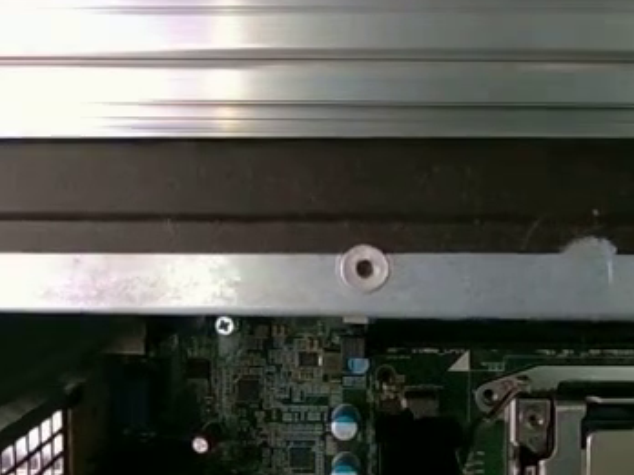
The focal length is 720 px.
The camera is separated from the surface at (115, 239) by 7.7 cm.
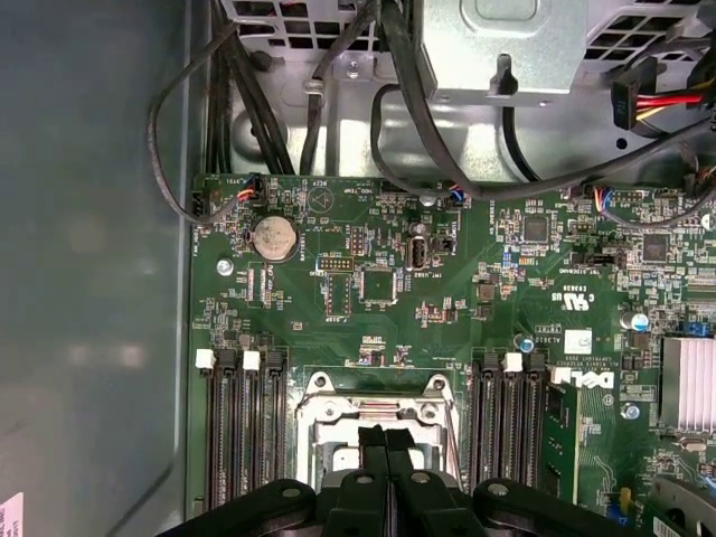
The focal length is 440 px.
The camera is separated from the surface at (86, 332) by 13.3 cm.
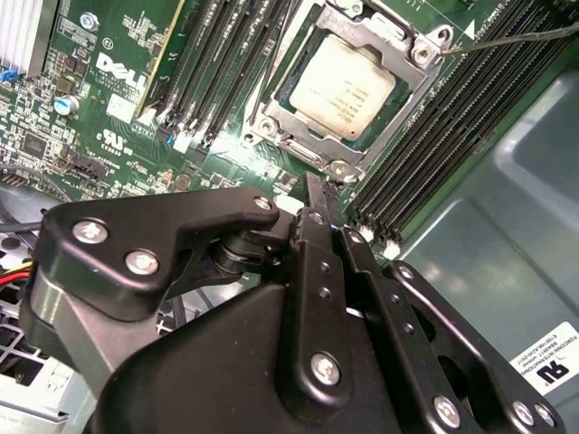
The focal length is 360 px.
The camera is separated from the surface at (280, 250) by 11.7 cm.
